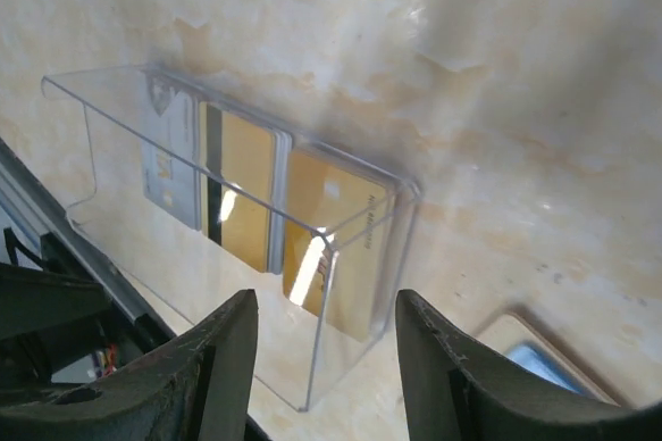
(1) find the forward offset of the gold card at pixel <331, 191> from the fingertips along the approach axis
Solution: 75 millimeters
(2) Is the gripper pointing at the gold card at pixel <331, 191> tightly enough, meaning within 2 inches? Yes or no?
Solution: Yes
